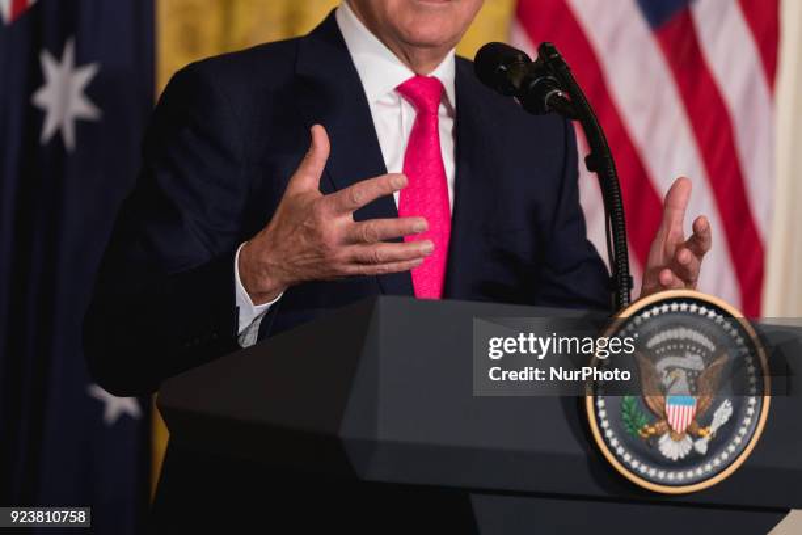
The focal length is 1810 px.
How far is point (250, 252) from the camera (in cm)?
200.7
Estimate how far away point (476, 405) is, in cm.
162.5
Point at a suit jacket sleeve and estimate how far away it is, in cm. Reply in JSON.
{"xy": [173, 245], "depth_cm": 228.0}
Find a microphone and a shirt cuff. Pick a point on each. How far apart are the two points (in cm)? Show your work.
Microphone: at (573, 105), depth ~ 198.4 cm
Shirt cuff: at (245, 300), depth ~ 204.6 cm
Difference in the image plane ~ 42.4 cm
Depth difference = 204.6 - 198.4 = 6.2 cm
Total distance = sqrt(difference in the image plane**2 + depth difference**2) = sqrt(42.4**2 + 6.2**2) = 42.9 cm
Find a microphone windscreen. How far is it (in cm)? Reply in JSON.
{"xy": [498, 66], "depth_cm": 208.2}
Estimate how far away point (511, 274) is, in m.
2.47
